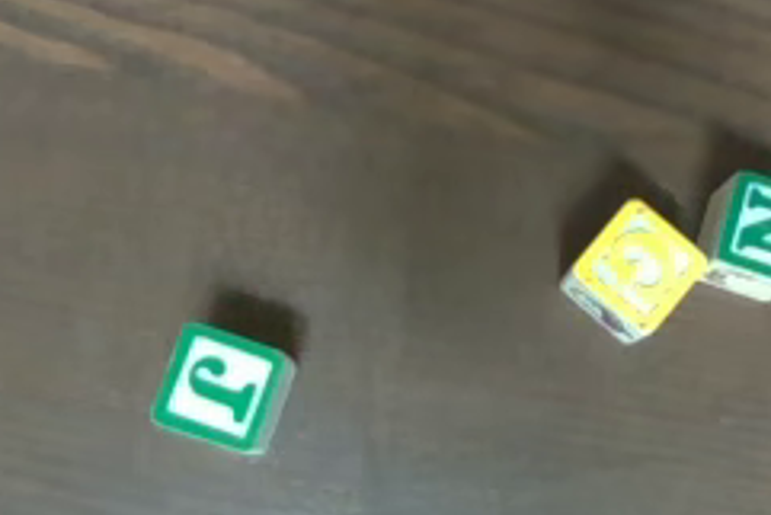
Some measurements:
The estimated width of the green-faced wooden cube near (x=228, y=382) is 3.3 centimeters.
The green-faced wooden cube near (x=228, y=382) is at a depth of 29.0 centimeters.
